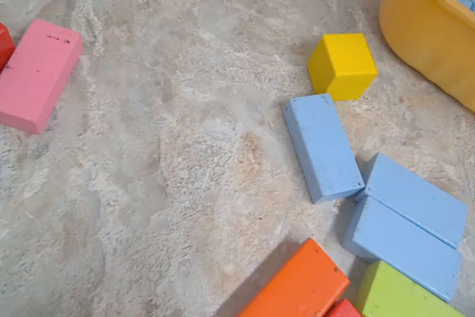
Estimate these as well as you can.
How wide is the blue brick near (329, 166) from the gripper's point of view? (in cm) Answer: About 3.1 cm.
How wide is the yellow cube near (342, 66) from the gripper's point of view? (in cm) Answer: About 4.0 cm.
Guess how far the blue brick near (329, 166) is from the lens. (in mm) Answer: About 229 mm.
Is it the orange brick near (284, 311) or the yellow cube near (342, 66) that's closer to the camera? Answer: The orange brick.
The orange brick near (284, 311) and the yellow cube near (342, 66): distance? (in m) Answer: About 0.131 m.
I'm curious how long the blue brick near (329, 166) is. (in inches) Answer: About 2.3 in.
